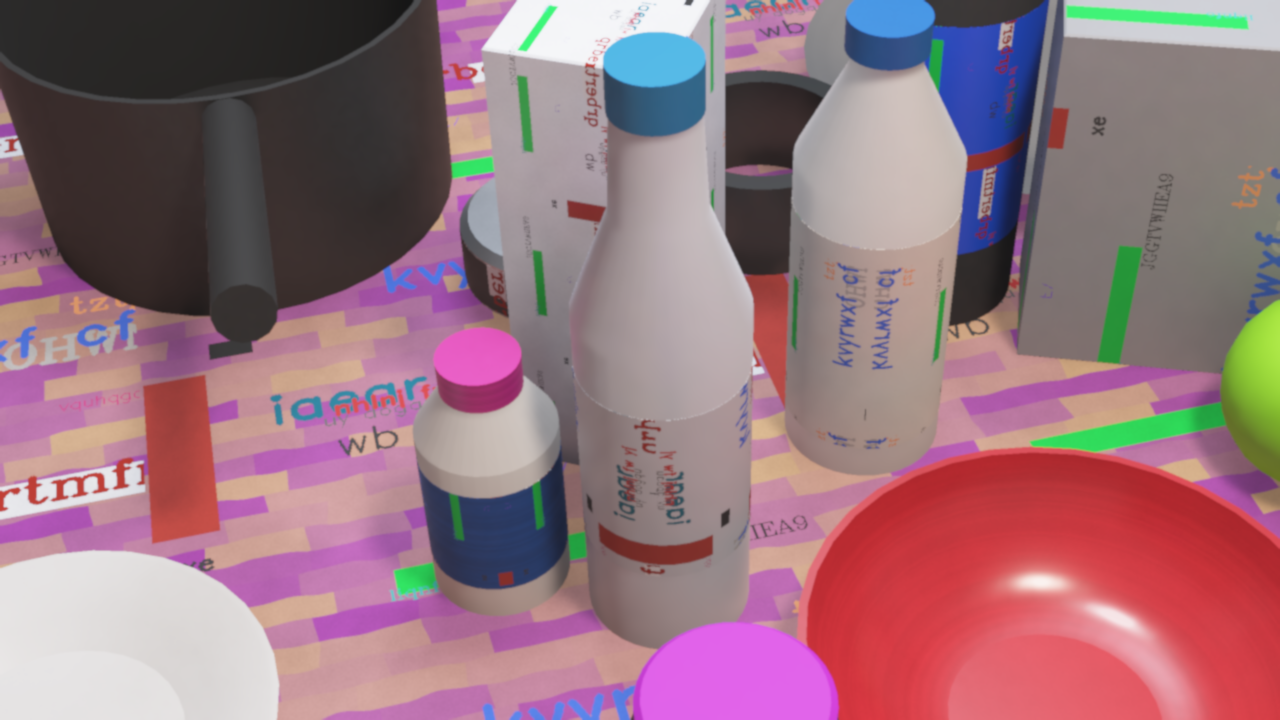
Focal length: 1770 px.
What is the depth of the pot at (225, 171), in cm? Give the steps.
Physical size ≈ 18.9 cm
Opposite edges: (29, 171), (451, 171)
Size in pixels = 451 − 29 = 422 px
Depth = focal length × physical size ÷ size in pixels = 1770 × 18.9 ÷ 422 = 79.3 cm
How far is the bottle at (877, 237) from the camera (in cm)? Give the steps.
Physical size ≈ 6.1 cm
Opposite edges: (790, 234), (957, 240)
Size in pixels = √((957 − 790)² + (240 − 234)²) = 167 px
Depth = focal length × physical size ÷ size in pixels = 1770 × 6.1 ÷ 167 = 64.7 cm
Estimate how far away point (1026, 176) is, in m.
0.830
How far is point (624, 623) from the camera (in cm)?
64.0
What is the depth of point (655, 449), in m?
0.575
